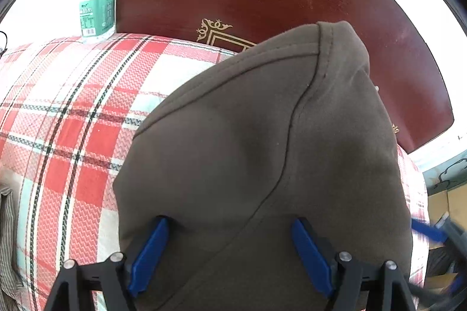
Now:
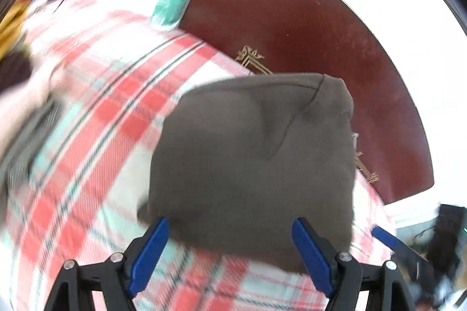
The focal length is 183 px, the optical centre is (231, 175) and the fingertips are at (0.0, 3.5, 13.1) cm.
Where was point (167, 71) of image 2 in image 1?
[111, 89]
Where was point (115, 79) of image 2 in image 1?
[55, 127]
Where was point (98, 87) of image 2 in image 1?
[40, 147]
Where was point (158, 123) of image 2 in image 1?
[117, 167]
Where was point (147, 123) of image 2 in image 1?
[105, 173]
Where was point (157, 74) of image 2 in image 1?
[100, 99]
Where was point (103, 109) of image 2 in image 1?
[52, 174]
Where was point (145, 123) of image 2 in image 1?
[102, 174]
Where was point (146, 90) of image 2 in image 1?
[92, 126]
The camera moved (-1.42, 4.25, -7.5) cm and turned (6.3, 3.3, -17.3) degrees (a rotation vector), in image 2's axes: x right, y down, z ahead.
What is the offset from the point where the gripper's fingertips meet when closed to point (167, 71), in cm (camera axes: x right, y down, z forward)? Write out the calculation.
In image 1: (111, 89)
Lens distortion: too large to triangulate
Depth ≈ 24.6 cm
Right of the camera ≈ -10.4 cm
Down from the camera ≈ -16.7 cm
Offset = (right, down, depth) − fingertips = (-10.4, -16.7, 24.6) − (0.0, 3.5, 13.1) = (-10.4, -20.2, 11.5) cm
Between the fingers? no
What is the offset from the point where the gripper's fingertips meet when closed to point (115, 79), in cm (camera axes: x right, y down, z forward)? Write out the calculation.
In image 1: (55, 127)
Lens distortion: too large to triangulate
Depth ≈ 19.9 cm
Right of the camera ≈ -17.0 cm
Down from the camera ≈ -13.9 cm
Offset = (right, down, depth) − fingertips = (-17.0, -13.9, 19.9) − (0.0, 3.5, 13.1) = (-17.0, -17.4, 6.8) cm
Between the fingers? no
